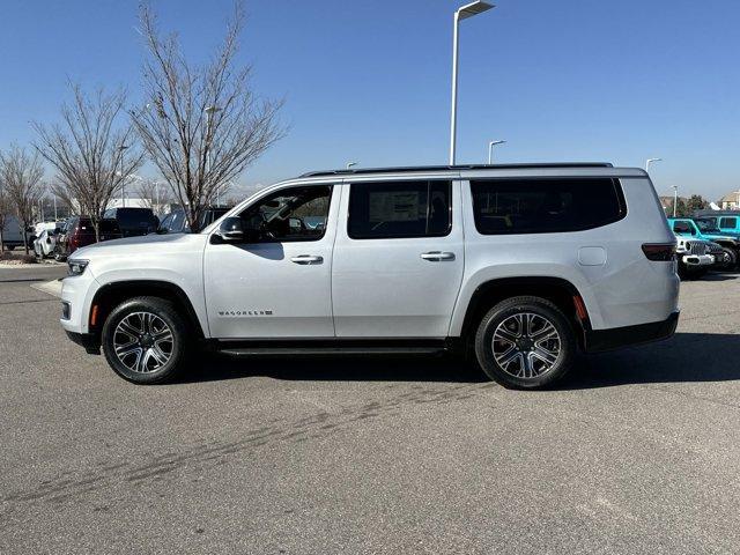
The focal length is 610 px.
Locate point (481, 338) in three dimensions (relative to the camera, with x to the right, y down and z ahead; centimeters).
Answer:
(99, 54, 543)

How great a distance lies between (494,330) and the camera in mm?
5410

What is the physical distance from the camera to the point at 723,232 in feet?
64.8

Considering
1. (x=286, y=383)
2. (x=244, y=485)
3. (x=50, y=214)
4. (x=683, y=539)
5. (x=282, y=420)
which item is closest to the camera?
(x=683, y=539)

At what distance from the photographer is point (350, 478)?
12.2ft

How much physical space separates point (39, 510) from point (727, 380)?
579 centimetres

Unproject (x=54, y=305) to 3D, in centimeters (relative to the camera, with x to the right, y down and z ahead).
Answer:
(-578, 52, 1126)

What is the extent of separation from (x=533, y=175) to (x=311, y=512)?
348 centimetres

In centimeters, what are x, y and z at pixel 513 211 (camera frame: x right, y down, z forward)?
(126, -58, 539)

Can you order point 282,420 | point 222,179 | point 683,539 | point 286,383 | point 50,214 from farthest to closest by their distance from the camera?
point 50,214 → point 222,179 → point 286,383 → point 282,420 → point 683,539

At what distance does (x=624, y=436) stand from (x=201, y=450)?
297 cm

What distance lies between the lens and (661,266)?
210 inches

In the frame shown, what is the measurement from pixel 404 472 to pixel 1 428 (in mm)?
3107

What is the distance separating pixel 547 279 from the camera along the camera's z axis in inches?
209

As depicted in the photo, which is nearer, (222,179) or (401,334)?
(401,334)

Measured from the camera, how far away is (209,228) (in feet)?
18.4

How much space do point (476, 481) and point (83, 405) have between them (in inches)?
135

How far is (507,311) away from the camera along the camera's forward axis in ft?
17.7

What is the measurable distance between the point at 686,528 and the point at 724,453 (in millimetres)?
1214

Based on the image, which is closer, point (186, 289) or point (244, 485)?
point (244, 485)

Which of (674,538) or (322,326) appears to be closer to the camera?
(674,538)

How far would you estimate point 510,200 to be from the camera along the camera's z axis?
17.7 ft

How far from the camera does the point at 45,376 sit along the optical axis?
614 centimetres
